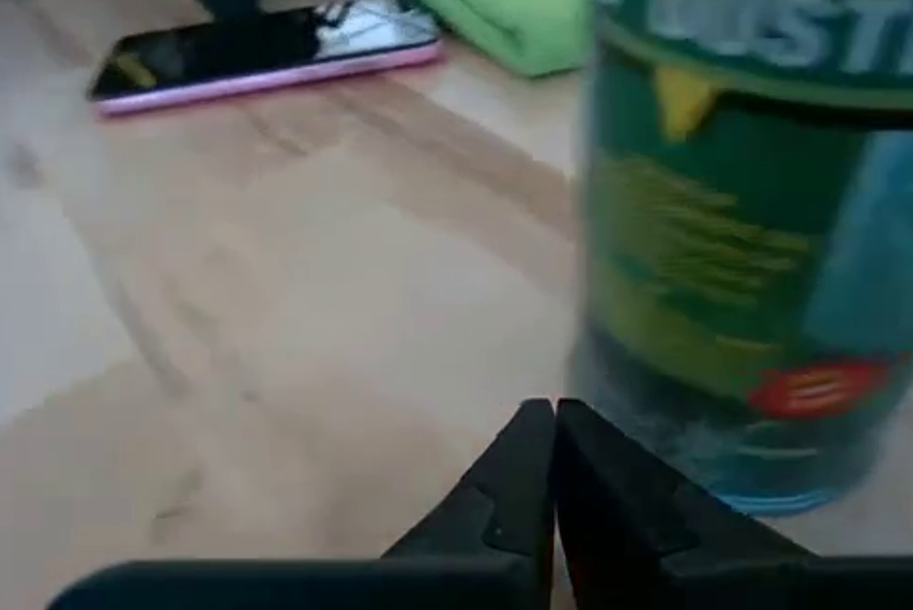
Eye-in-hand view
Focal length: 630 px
the bottle near (835, 117) left or right of hand ... Right
estimated depth of the phone near (304, 44) ... 27.8cm
tool-frame planar TCP move to the phone near (304, 44) ... 9.8cm to the left / 7.5cm up
hand-frame displacement to the green cloth near (516, 14) ... 0.4cm to the left / 8.5cm up / 19.1cm forward
vertical TCP jog to the bottle near (835, 117) in wrist frame ... 5.3cm up
